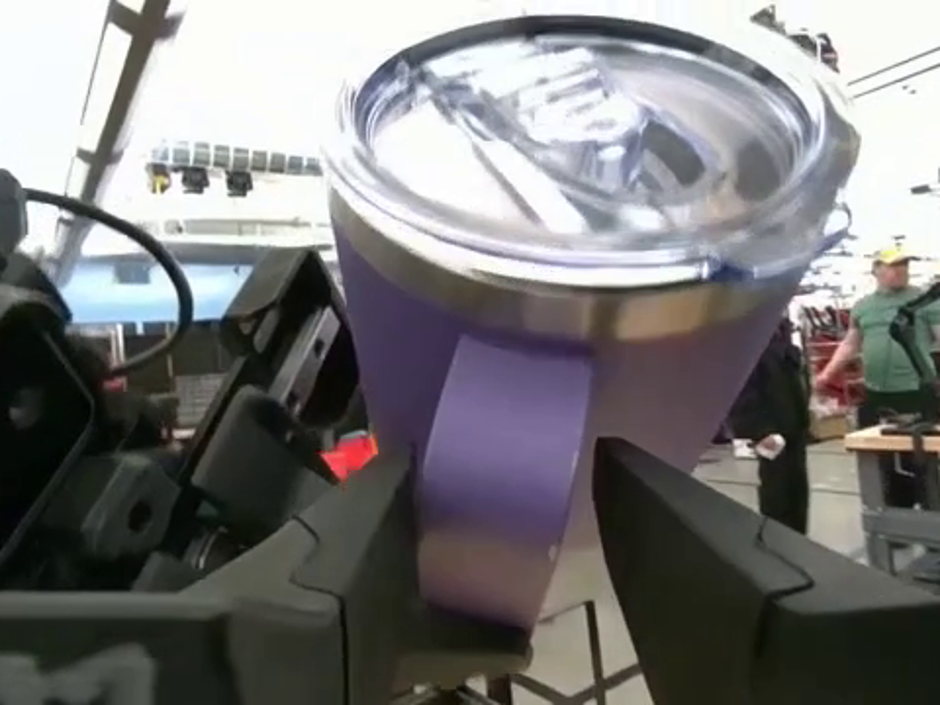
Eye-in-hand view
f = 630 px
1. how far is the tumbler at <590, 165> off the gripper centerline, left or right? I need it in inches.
0.5 in right, more or less.
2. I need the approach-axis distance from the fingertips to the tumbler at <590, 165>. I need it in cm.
Roughly 1.2 cm ahead of the tips.
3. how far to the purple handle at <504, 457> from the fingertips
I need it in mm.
Distance is 21 mm.
